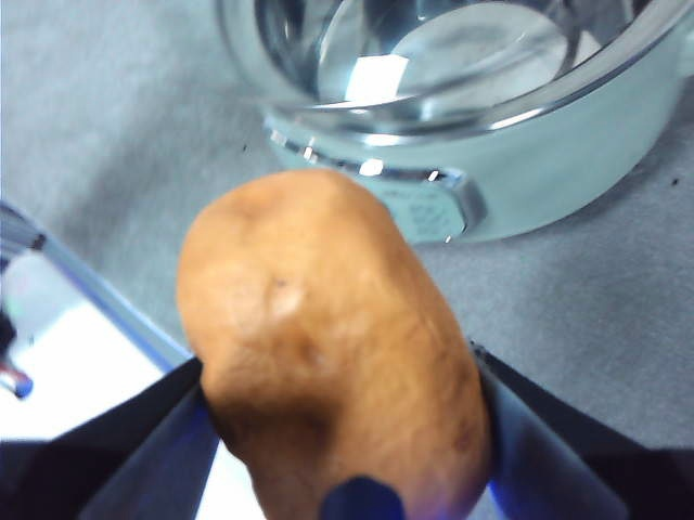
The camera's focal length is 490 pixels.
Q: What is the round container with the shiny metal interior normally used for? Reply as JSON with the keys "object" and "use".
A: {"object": "pot", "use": "cooking or holding food"}
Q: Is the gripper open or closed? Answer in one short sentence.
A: The gripper is closed around an object.
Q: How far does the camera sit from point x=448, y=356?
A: Point x=448, y=356 is at a depth of 9.2cm.
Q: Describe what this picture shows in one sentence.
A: A gripper holds an orange-brown, potato-like object close to the camera, with a pale green metal-lined pot behind it on a grey surface.
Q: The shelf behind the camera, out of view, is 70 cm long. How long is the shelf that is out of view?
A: 70 cm
